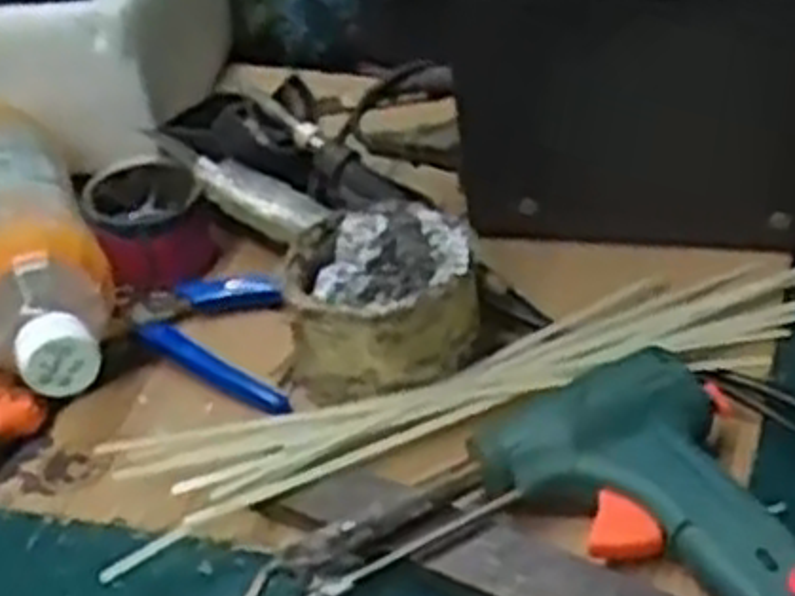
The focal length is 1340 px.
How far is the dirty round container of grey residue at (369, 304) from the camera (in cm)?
58.7
